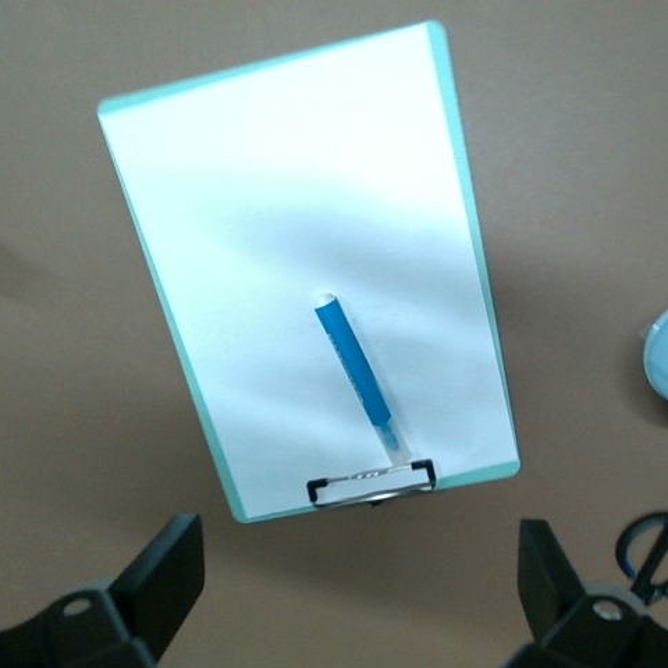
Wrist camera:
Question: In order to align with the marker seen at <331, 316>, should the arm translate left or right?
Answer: left

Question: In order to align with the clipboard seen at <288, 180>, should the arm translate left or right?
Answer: left

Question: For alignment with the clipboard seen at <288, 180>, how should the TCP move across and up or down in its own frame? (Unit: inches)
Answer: 2in to the left, then 5in up

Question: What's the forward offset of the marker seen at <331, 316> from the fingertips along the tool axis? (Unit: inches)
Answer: around 8in

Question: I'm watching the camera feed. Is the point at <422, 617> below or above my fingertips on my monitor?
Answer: below

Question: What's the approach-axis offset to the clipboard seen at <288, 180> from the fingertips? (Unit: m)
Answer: around 0.20m

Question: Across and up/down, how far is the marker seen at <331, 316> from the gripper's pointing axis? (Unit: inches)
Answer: 1in to the left, then 2in up

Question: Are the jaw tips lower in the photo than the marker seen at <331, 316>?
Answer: yes

